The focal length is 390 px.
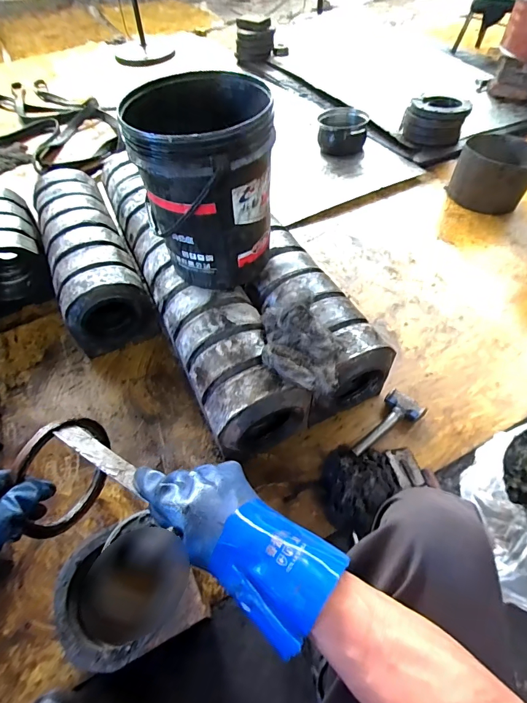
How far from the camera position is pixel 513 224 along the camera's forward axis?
61.04 inches

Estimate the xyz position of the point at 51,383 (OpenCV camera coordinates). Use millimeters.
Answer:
(-601, 90, 1096)

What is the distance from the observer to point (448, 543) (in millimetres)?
380

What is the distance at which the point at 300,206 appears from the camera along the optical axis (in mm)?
1564

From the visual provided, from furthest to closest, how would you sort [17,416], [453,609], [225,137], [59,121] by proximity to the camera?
[59,121]
[17,416]
[225,137]
[453,609]

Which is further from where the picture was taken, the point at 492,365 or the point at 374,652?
the point at 492,365

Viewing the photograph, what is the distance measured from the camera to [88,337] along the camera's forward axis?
106.4 centimetres

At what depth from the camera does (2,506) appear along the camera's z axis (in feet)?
1.339

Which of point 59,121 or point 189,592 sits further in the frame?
point 59,121

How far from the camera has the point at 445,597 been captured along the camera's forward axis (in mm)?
361

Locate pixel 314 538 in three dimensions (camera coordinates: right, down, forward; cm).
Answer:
(5.4, 19.6, 40.5)

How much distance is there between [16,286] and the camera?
1233 mm

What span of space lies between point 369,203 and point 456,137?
0.635m

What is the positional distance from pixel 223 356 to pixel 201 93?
567mm

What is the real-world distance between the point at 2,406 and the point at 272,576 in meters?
1.001

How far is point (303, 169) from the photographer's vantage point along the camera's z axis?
5.731ft

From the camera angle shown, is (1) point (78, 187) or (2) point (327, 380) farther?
(1) point (78, 187)

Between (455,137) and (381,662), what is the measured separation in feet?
7.022

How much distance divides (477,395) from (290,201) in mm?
1005

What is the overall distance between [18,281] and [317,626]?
1.302m

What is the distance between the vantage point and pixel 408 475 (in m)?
0.894

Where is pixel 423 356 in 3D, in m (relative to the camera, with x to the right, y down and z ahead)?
(0.467, 0.013, 1.125)

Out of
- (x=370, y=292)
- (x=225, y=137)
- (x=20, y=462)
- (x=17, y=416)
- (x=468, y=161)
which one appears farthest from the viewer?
(x=468, y=161)
